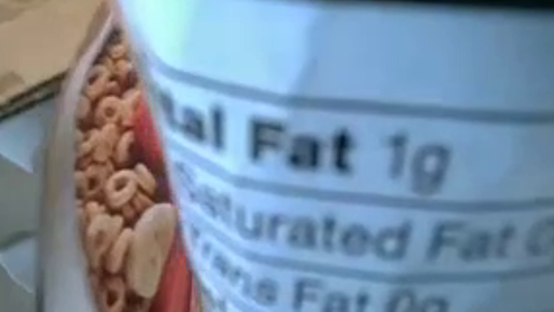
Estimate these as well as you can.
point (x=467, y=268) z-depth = 55 millimetres
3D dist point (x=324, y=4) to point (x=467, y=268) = 26 millimetres
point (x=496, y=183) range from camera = 51 millimetres
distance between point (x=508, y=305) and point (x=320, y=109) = 26 millimetres
